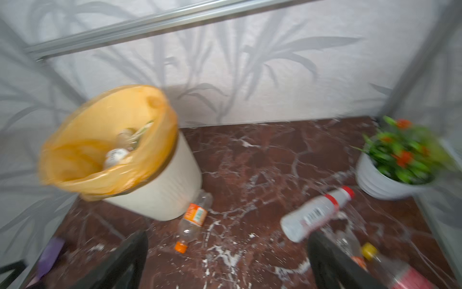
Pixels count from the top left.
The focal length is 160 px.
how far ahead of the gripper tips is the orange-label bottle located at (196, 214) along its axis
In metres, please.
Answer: Roughly 0.261 metres ahead of the tips.
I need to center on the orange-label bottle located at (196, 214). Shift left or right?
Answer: I'd say left.
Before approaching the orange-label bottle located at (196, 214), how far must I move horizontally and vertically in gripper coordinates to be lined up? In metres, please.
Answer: Move 0.084 metres to the left and 0.273 metres down.
